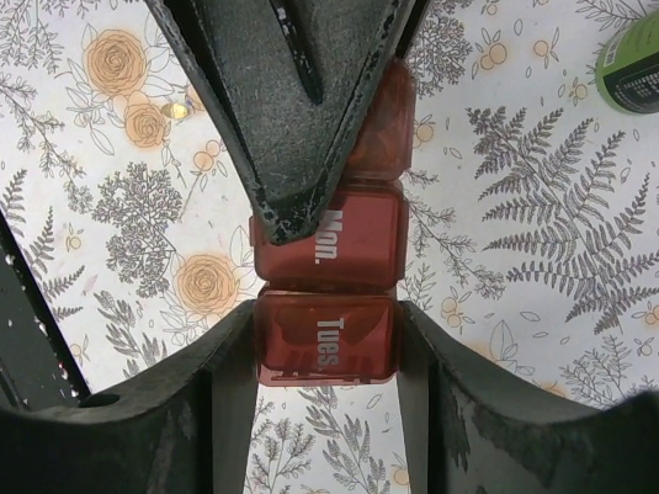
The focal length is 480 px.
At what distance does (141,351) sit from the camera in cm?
31.9

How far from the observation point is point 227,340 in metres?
0.11

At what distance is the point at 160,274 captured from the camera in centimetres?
31.1

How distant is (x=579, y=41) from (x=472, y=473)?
28.1cm

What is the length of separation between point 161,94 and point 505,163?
0.694 feet

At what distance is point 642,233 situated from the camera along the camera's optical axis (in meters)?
0.28

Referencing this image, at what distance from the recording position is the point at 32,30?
0.976ft

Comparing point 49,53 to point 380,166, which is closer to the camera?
point 380,166

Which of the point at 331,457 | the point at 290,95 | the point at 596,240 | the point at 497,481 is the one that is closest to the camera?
the point at 497,481

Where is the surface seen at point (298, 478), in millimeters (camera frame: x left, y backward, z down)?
(21, -321, 156)

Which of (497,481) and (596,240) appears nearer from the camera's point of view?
(497,481)

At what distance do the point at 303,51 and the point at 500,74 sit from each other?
0.698ft

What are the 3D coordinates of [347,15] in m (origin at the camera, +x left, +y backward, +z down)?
(-0.004, -0.097, -0.047)

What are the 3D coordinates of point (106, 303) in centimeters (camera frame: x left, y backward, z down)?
(14.7, -31.7, 3.7)

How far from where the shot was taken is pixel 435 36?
0.912 feet

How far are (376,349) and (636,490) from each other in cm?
9.3

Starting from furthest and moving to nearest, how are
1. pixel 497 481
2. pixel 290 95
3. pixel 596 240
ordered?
pixel 596 240 → pixel 290 95 → pixel 497 481

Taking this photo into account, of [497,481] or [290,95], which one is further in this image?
[290,95]

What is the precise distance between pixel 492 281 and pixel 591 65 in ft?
0.44

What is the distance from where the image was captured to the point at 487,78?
27.8cm

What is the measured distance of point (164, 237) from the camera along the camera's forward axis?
307 mm

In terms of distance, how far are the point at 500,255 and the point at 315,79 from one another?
8.64 inches

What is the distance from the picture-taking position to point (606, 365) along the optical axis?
0.29m
